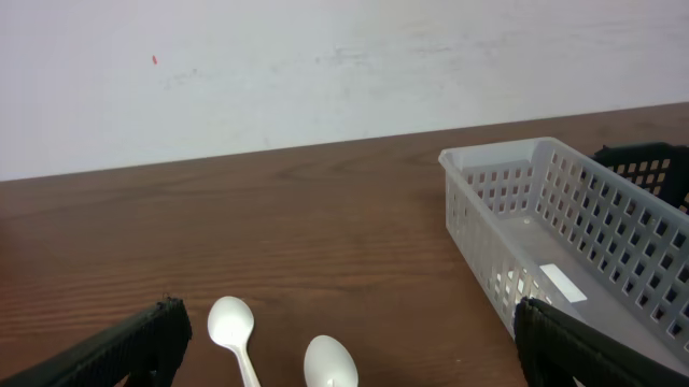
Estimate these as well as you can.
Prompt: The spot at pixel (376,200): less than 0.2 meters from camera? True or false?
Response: False.

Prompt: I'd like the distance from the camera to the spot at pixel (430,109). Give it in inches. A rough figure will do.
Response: ~24 inches.

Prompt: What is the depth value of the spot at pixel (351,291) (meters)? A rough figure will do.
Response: ~0.33 meters.

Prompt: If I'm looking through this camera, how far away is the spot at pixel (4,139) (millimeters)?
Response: ~558 millimeters.

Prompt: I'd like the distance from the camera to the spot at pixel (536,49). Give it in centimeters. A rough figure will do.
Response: ~59 centimeters.

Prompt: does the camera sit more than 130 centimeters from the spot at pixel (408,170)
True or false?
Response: False.

